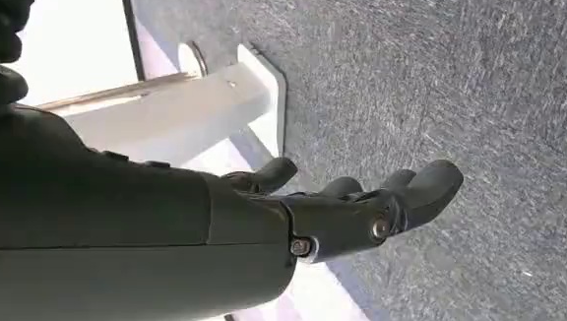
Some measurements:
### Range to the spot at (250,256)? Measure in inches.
8.2 in

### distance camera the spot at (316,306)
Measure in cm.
166.0 cm

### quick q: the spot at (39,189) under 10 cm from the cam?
no

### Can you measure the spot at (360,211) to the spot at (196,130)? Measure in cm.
98.7 cm

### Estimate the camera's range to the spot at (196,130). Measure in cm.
119.2 cm

